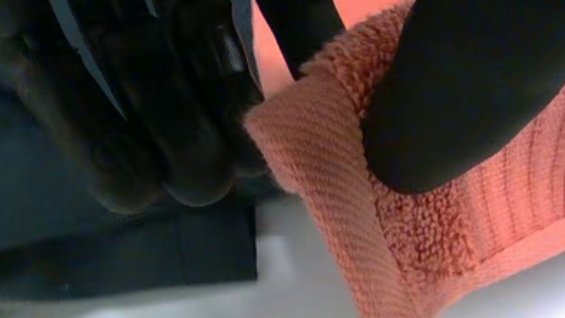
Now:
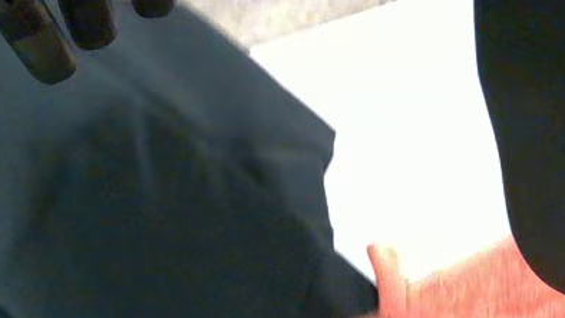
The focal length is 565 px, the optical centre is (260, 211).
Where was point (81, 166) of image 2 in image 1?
[63, 9]
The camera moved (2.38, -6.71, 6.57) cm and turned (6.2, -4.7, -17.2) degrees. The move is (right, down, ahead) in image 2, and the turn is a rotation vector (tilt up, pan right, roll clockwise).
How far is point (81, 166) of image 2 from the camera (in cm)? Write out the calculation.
In image 1: (63, 9)
Lens distortion: small
Corrected for the turn = (63, 9) rotated by (-6.2, 4.7, 17.2) degrees = (174, 39)
Shift in y = 39 − 166 = -127 px
Pixels from centre = 39 − 211 = -172 px
Depth = (focal length × move down − pixels from centre × move ahead) ÷ shift = (565 × (-6.71) − (-172) × 6.57) ÷ (-127) = (-3791.15 − (-1130.04)) ÷ (-127) = -2661.11 ÷ (-127) = 21.0 cm
